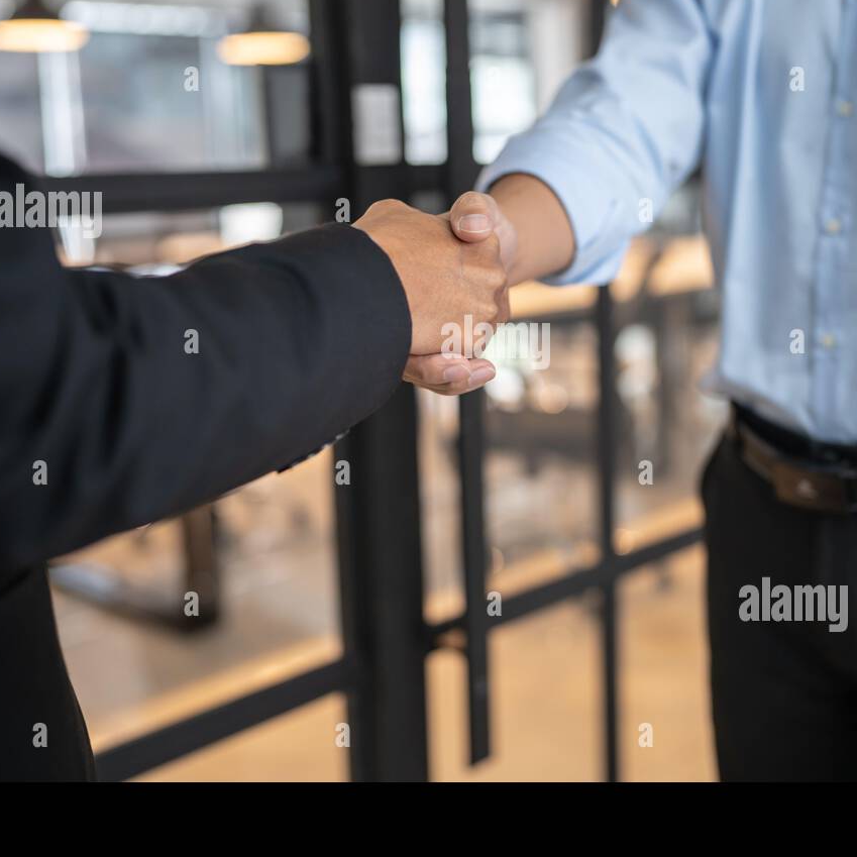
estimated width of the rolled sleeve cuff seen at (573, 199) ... 0.1 m.
